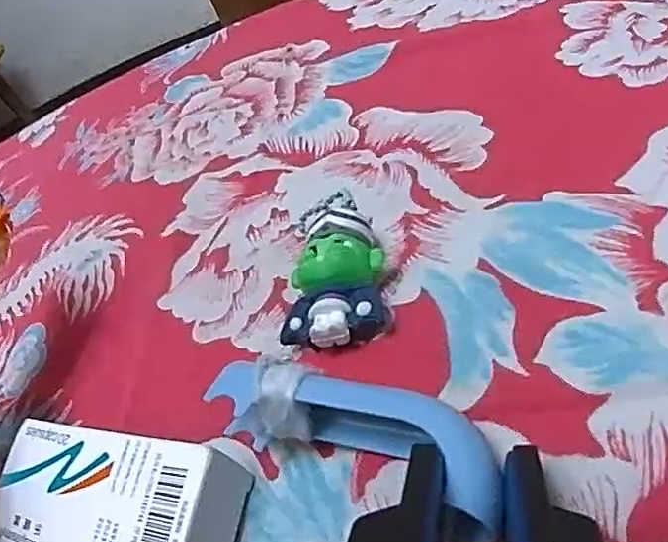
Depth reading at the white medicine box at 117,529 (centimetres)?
13.7 cm
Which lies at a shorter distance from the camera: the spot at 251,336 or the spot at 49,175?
the spot at 251,336
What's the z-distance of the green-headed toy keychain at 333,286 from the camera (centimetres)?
16.8 cm
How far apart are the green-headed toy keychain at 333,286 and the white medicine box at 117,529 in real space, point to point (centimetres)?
8.8 cm
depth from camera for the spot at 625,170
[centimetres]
16.9 cm
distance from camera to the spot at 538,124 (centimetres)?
19.8 cm
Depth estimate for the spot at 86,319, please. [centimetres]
23.8 cm
